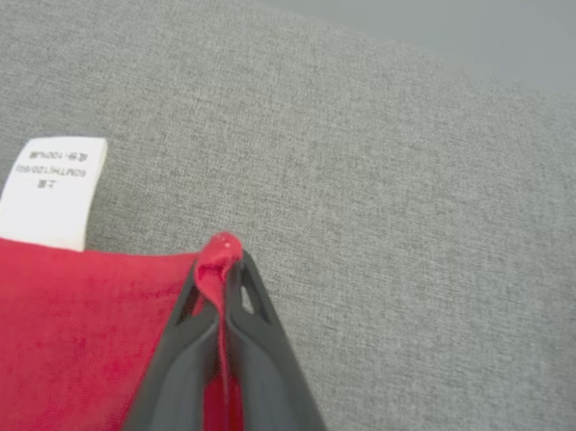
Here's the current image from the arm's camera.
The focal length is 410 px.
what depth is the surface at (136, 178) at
142 mm
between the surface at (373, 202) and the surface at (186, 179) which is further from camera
the surface at (373, 202)
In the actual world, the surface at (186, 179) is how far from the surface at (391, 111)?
108 mm
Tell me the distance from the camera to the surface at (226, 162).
159 mm
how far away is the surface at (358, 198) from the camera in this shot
171 mm
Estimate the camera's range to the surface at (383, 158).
187 mm
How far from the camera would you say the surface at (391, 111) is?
206 mm
